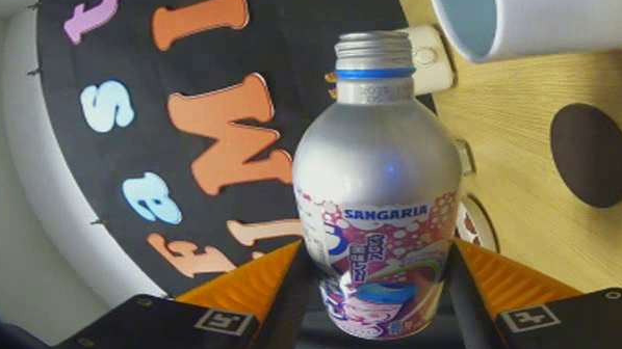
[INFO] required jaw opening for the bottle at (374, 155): 5.5 cm.
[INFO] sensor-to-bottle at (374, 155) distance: 10.4 cm.
